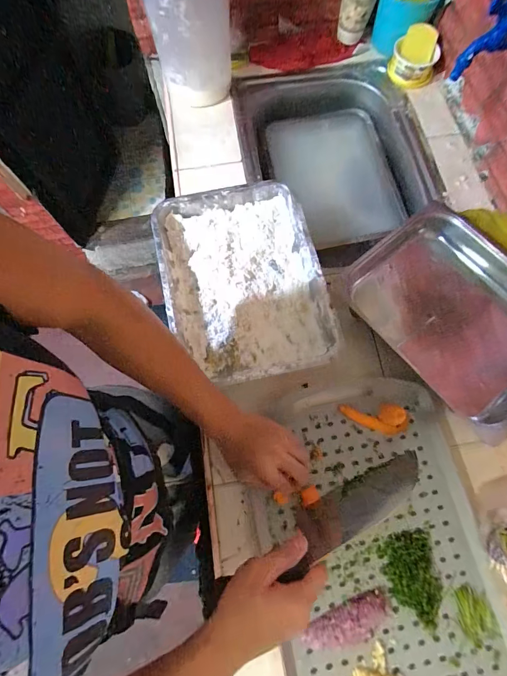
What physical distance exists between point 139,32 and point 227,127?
0.873 feet

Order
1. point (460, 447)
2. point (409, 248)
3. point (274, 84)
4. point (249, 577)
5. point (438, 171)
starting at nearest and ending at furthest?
point (249, 577) → point (460, 447) → point (409, 248) → point (438, 171) → point (274, 84)

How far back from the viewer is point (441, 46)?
2.469 feet

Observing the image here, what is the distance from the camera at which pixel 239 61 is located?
32.37 inches

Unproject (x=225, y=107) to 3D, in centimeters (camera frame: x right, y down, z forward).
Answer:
(-6.2, -49.9, 71.6)

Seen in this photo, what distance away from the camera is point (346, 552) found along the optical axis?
466 mm

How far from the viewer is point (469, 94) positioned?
0.724 meters

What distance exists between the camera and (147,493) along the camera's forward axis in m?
0.400

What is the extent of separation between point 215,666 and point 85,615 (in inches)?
5.57

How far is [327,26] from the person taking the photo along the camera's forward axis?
926 mm

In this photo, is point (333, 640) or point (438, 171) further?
point (438, 171)

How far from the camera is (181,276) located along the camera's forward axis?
596 mm

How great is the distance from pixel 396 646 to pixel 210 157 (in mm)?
876

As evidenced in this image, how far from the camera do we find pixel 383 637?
0.435 meters

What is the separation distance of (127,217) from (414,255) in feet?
3.904

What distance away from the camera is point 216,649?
0.301 metres

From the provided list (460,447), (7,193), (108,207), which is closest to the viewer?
(460,447)

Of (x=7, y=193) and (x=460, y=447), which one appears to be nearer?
(x=460, y=447)

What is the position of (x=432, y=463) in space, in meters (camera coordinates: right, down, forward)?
(0.272, 0.192, 0.504)

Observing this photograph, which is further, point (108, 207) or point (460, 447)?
point (108, 207)

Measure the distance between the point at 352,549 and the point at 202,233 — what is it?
569 mm

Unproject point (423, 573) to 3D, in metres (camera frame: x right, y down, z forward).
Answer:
(0.226, 0.313, 0.440)

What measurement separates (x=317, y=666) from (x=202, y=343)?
1.537 feet
